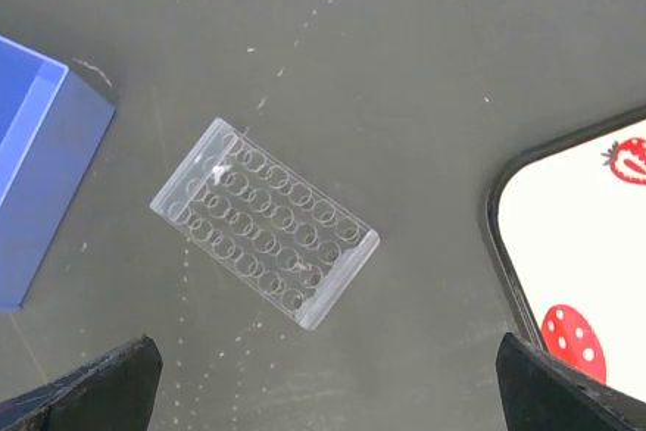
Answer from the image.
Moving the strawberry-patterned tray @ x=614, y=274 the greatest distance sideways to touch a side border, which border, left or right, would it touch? left
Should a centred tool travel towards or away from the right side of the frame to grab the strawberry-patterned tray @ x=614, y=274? towards
